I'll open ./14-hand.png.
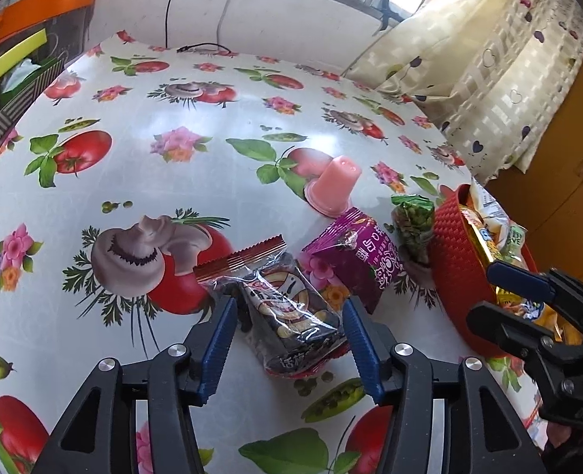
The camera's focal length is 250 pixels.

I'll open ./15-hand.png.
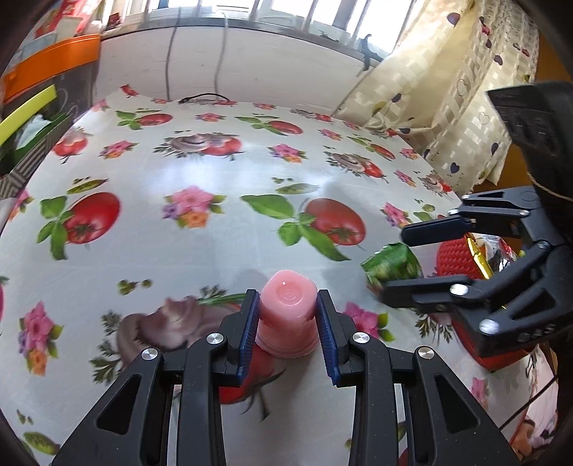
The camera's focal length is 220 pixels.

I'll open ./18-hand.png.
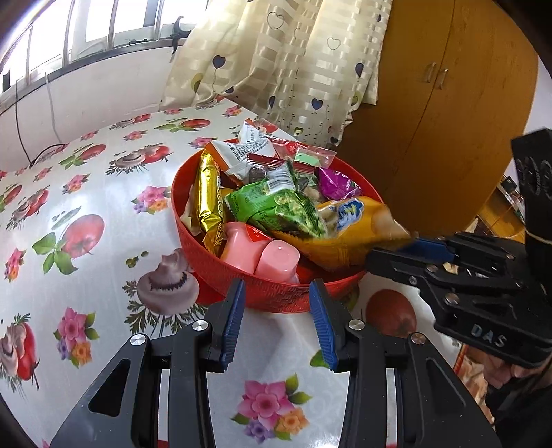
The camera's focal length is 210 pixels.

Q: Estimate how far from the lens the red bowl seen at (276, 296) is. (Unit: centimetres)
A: Around 14.0 centimetres.
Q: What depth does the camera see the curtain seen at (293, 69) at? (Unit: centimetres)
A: Around 58.0 centimetres.
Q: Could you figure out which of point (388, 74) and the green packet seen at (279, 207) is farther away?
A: Point (388, 74).
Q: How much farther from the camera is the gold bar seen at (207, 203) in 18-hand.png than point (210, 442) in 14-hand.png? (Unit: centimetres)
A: 7.2 centimetres.
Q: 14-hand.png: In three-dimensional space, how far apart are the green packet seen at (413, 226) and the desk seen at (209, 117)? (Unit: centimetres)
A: Around 23.9 centimetres.
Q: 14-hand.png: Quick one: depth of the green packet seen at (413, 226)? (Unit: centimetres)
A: Around 19.6 centimetres.
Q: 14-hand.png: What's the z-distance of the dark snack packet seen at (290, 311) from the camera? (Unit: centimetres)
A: Around 12.6 centimetres.
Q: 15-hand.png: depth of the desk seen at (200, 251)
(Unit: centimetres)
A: Around 15.6 centimetres.
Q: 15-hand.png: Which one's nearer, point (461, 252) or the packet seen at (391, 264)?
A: The packet seen at (391, 264).
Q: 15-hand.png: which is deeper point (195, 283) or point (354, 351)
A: Point (195, 283).
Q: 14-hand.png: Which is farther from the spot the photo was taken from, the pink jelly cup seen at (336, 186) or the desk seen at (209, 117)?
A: The desk.
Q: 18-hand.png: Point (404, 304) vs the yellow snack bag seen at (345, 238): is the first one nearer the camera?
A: No.
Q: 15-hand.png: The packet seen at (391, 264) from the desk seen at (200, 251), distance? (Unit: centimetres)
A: Around 13.6 centimetres.
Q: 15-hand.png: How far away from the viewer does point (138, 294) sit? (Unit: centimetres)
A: Around 12.0 centimetres.
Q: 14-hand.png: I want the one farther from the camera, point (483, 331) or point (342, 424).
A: Point (342, 424).
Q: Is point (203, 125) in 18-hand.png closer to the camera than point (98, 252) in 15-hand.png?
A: No.
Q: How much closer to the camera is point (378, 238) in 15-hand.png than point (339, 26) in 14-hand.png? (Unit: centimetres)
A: 22.8 centimetres.
